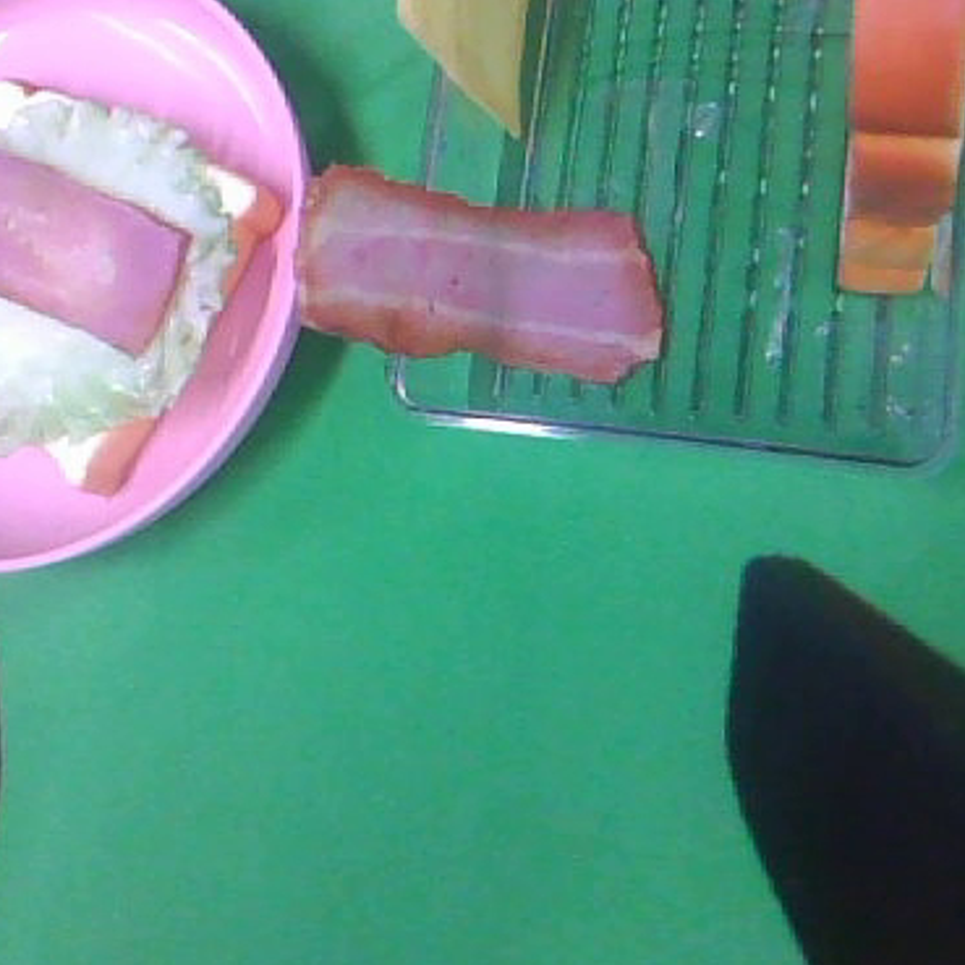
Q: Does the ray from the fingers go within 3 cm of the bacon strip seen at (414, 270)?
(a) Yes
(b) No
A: b
